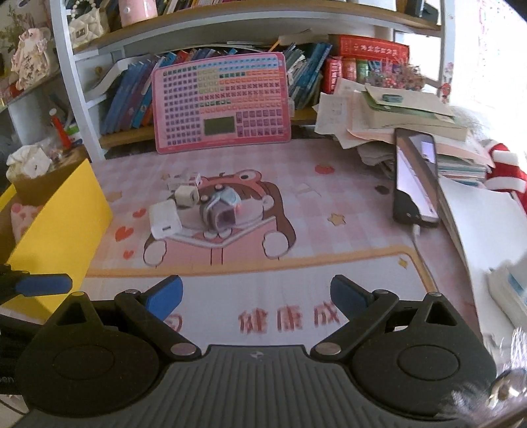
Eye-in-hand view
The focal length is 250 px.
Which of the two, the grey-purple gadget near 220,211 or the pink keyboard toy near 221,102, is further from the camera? The pink keyboard toy is more distant.
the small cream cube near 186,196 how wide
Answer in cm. I'd put it at 4.1 cm.
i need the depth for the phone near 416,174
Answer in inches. The camera is 12.2 in from the phone near 416,174.
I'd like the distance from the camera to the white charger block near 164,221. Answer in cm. Estimated at 32.4 cm.
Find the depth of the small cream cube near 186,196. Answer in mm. Approximately 373 mm.
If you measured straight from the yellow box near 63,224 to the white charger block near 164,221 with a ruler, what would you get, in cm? About 14.7 cm.
